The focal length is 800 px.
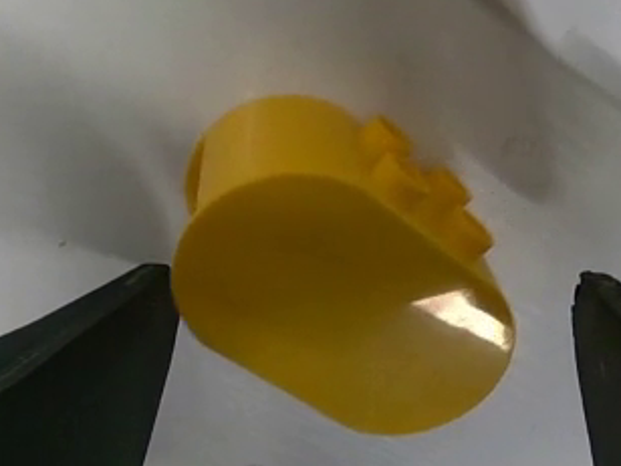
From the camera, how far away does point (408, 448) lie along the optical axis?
0.624ft

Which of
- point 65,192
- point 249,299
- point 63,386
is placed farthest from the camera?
point 65,192

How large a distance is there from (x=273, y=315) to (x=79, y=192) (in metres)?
0.05

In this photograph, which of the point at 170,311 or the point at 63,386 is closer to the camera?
the point at 63,386

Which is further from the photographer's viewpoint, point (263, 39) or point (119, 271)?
point (119, 271)

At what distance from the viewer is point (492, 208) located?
15.7 centimetres

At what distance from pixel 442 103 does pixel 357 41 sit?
0.066 ft

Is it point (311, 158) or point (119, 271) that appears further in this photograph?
point (119, 271)

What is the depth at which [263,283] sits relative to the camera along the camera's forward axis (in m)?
0.13

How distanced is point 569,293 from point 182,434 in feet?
0.30

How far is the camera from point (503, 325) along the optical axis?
0.13 meters

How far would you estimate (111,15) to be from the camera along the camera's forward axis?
0.13m

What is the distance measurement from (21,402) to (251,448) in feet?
0.32

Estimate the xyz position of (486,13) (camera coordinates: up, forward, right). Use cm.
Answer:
(3.9, 13.6, 3.1)

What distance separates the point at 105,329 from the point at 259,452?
7.8cm

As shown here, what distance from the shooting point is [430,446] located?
0.625ft

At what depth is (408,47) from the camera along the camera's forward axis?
0.14 metres

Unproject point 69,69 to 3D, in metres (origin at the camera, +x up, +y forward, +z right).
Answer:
(0.028, 0.138, -0.040)

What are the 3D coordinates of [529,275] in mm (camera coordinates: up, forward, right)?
(-9, 166, 47)

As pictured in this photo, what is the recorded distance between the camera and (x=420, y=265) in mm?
125

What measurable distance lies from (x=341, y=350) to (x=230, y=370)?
4.7 centimetres

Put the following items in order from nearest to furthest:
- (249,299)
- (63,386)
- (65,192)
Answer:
1. (63,386)
2. (249,299)
3. (65,192)

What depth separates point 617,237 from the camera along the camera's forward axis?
0.16m
